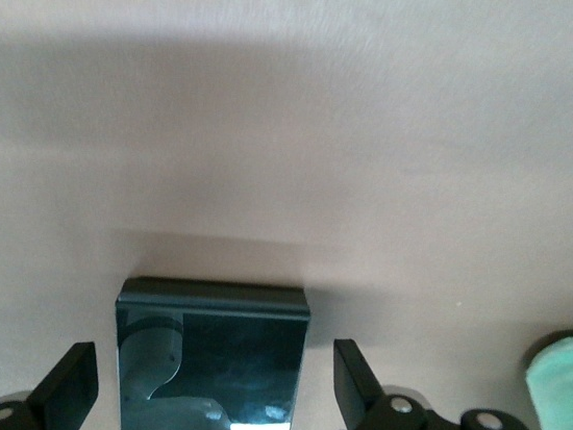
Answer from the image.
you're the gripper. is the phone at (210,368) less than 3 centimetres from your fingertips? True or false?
True.
